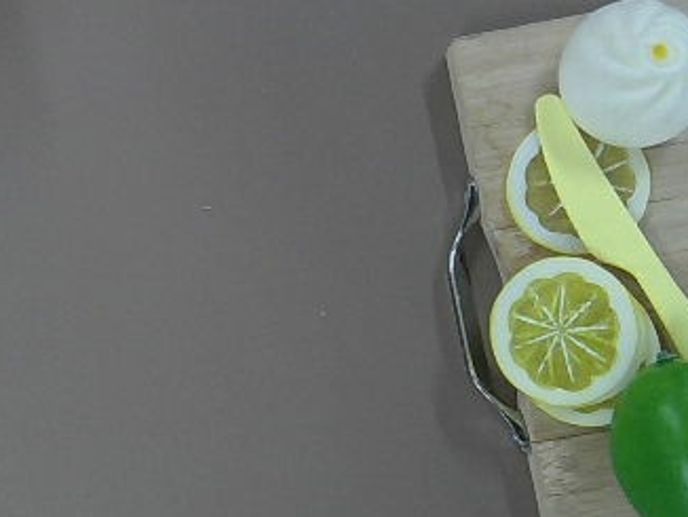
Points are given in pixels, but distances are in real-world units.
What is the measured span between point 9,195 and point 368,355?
0.579 ft

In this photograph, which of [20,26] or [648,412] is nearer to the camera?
[648,412]

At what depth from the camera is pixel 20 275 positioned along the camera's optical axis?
16.85 inches

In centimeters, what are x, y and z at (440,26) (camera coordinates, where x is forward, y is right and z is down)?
(44.8, 4.2, -10.4)

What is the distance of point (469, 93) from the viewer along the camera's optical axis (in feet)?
1.41

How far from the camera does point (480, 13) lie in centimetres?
45.0

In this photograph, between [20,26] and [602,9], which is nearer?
[602,9]

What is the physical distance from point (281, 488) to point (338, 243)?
0.11 meters

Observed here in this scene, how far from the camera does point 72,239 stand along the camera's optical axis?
0.43m

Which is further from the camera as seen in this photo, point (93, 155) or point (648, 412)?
point (93, 155)

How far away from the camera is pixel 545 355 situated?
0.40m

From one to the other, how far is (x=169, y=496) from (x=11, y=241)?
134mm

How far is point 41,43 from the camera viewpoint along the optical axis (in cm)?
44.1

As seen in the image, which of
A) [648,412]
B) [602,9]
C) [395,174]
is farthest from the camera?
[395,174]

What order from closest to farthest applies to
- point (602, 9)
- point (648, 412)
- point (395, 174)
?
1. point (648, 412)
2. point (602, 9)
3. point (395, 174)

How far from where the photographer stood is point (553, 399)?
39.8 centimetres

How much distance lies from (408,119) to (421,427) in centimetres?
13.5

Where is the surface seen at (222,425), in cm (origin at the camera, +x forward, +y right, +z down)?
(42.4, -5.3, 7.3)

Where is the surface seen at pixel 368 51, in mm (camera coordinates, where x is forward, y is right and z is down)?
(446, 10, -93)

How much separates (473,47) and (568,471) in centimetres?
18.1

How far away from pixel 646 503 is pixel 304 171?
0.19 metres

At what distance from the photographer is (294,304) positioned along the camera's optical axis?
0.43 metres

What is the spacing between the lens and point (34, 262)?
1.407ft
